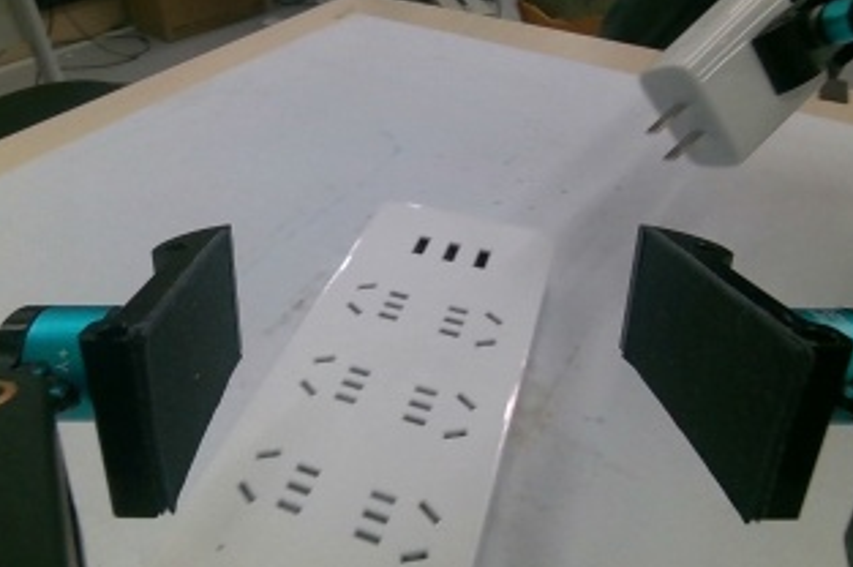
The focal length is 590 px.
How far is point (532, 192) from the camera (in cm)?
35.4
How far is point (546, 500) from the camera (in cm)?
20.7
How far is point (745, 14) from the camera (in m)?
0.207
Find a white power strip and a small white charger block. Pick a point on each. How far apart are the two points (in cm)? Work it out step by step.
White power strip: pixel (336, 497), depth ≈ 17.8 cm
Small white charger block: pixel (720, 107), depth ≈ 20.9 cm
Offset in the image plane ≈ 18.4 cm
Depth offset = 20.9 − 17.8 = 3.1 cm
Distance = √(offset in the image plane² + depth offset²) = √(18.4² + 3.1²) = 18.7 cm
